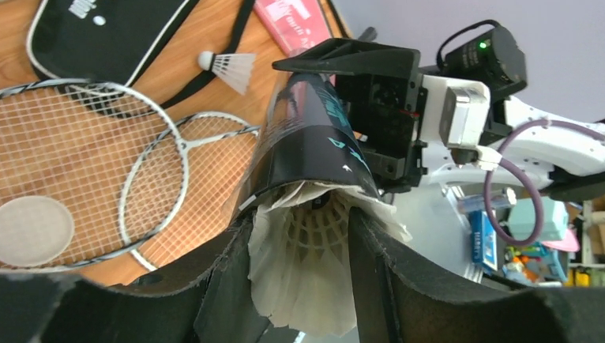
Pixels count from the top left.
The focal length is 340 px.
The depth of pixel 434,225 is 85.4 centimetres.
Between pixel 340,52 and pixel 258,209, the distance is 22.1 centimetres.
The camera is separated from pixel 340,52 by 30.8 centimetres.
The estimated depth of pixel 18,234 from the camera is 32.2 centimetres.
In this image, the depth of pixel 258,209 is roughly 13.1 centimetres.
